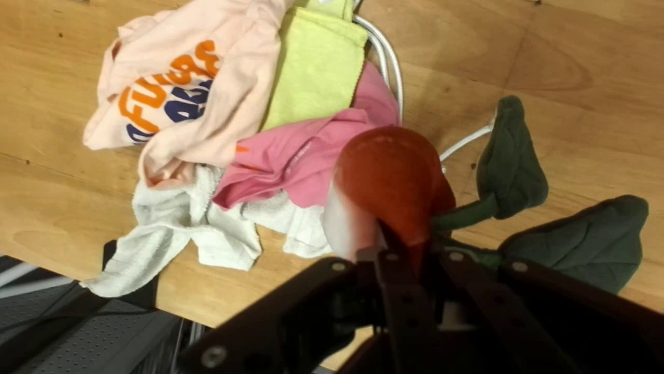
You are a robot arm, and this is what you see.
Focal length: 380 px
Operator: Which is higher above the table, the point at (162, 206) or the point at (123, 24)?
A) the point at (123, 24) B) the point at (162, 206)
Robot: B
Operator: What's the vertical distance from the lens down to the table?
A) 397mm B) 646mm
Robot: A
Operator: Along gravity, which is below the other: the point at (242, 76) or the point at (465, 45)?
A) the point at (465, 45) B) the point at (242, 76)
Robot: A
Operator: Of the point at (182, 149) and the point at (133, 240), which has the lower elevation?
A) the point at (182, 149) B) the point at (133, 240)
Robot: B
